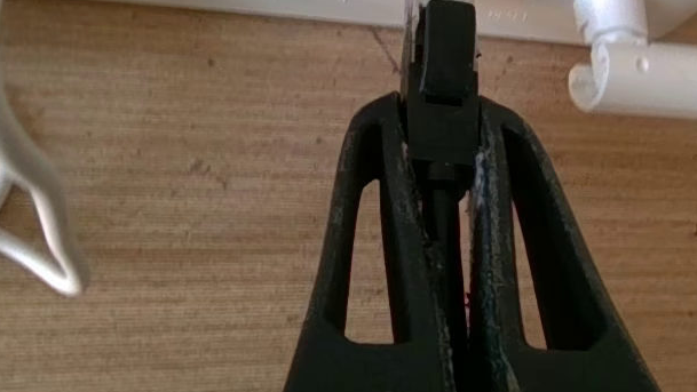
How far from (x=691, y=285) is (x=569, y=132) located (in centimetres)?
4.5

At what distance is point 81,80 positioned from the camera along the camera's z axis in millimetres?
150

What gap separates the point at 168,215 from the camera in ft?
0.481

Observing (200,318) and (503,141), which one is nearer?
(503,141)

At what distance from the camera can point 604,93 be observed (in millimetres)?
151

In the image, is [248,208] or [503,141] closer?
[503,141]

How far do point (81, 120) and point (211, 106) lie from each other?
0.025m

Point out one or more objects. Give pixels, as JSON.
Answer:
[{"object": "ethernet cable", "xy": [442, 64]}]

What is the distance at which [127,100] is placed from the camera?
0.151m

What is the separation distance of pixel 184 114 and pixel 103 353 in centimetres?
4.9

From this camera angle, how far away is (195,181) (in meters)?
0.150

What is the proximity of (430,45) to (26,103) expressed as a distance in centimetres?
8.1

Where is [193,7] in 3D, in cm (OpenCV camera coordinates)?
(-3.3, -4.1, 15.9)

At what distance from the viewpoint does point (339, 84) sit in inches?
6.39

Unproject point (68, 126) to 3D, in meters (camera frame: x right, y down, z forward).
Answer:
(-0.055, -0.014, 0.147)

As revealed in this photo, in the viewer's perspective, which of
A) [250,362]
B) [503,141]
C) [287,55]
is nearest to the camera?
[503,141]

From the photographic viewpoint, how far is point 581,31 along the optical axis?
165 millimetres

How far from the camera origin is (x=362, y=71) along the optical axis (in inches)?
6.48
